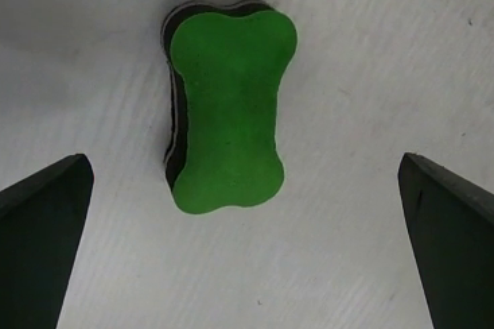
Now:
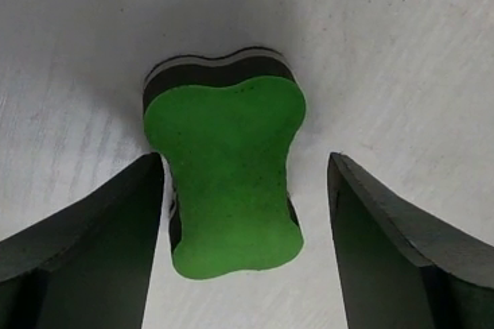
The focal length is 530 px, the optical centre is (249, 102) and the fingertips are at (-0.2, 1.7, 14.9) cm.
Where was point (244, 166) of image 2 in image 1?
[244, 93]
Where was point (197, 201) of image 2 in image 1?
[203, 125]
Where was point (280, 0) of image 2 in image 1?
out of view
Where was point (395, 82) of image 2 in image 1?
[364, 32]
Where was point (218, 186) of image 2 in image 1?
[222, 111]
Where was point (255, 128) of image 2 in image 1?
[256, 56]
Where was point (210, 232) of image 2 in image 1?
[210, 159]
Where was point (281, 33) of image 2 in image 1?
out of view
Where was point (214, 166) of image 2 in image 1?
[221, 90]
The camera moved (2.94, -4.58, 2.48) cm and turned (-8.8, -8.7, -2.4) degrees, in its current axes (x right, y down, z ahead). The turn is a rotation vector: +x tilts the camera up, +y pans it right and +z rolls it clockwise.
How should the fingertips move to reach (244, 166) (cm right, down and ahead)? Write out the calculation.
In image 1: (244, 93)
Lens distortion: small
Without the rotation = (244, 93) rotated by (8.8, 8.7, 2.4) degrees = (328, 12)
Shift in y = 12 - 166 = -154 px
Pixels from centre = 12 - 102 = -90 px
Depth = (focal length × move down - pixels from centre × move ahead) / shift = (530 × (-4.58) - (-90) × 2.48) / (-154) = (-2427.4 - (-223.2)) / (-154) = -2204.2 / (-154) = 14.3 cm
Right of the camera = (x - centre x) × depth / focal length = (244 - 249) × 14.3 / 530 = -0.1 cm
Down from the camera = (y - centre y) × depth / focal length = (166 - 102) × 14.3 / 530 = 1.7 cm
Offset = (right, down, depth) - fingertips = (-0.1, 1.7, 14.3) - (-0.2, 1.7, 14.9) = (0.1, 0.0, -0.6) cm
Would closing now pinch that exact spot? yes
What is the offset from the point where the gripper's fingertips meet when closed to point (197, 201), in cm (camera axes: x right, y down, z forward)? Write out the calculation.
In image 1: (203, 125)
Lens distortion: small
Without the rotation = (203, 125) rotated by (8.8, 8.7, 2.4) degrees = (285, 43)
Shift in y = 43 - 201 = -158 px
Pixels from centre = 43 - 102 = -59 px
Depth = (focal length × move down - pixels from centre × move ahead) / shift = (530 × (-4.58) - (-59) × 2.48) / (-158) = (-2427.4 - (-146.32)) / (-158) = -2281.08 / (-158) = 14.4 cm
Right of the camera = (x - centre x) × depth / focal length = (197 - 249) × 14.4 / 530 = -1.4 cm
Down from the camera = (y - centre y) × depth / focal length = (201 - 102) × 14.4 / 530 = 2.7 cm
Offset = (right, down, depth) - fingertips = (-1.4, 2.7, 14.4) - (-0.2, 1.7, 14.9) = (-1.2, 1.0, -0.5) cm
Would closing now pinch that exact spot? yes
